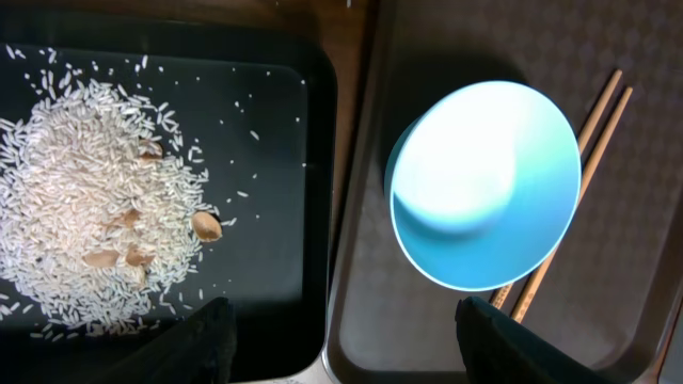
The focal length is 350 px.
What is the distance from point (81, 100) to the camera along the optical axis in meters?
0.182

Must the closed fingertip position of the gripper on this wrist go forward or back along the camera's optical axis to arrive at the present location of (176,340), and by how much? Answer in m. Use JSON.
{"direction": "back", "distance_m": 0.028}

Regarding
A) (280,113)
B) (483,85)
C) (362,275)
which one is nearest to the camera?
(483,85)

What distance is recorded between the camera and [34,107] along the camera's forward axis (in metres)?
0.178

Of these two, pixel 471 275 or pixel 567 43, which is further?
pixel 567 43

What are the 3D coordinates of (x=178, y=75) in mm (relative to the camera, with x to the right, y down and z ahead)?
(-92, -65, 191)

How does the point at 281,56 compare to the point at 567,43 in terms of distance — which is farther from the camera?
the point at 567,43

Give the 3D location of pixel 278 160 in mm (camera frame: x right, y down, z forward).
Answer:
(-40, -20, 211)

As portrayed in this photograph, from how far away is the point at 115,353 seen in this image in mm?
205

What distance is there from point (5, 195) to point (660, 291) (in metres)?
0.476

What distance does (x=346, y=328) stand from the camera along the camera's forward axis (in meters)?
0.243

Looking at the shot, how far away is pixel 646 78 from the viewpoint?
0.259 metres

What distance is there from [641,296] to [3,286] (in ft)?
1.521

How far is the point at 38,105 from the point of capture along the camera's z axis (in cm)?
17.9

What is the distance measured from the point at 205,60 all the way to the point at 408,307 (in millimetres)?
208

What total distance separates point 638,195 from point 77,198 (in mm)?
394

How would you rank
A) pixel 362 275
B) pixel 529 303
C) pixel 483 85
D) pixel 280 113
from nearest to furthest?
pixel 483 85 < pixel 280 113 < pixel 362 275 < pixel 529 303

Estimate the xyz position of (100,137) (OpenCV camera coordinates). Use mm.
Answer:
(-130, -30, 183)

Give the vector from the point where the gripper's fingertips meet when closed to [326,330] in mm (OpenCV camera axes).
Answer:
(-9, 45, 103)

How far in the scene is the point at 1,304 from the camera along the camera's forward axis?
194mm

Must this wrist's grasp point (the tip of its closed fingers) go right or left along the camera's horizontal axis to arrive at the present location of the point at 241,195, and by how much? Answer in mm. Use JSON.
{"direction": "left", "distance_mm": 61}

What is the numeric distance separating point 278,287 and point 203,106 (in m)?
0.121

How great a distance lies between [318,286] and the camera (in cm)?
21.3

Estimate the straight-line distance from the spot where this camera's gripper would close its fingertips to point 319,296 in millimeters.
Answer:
120

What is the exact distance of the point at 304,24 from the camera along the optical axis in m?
0.202

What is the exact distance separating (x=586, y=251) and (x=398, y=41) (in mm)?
223
